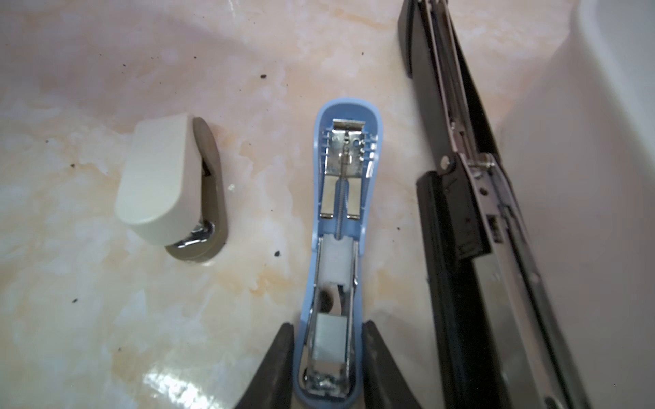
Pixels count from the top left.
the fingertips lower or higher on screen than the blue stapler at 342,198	lower
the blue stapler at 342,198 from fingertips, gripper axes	0.008m to the right / 0.047m up / 0.025m forward
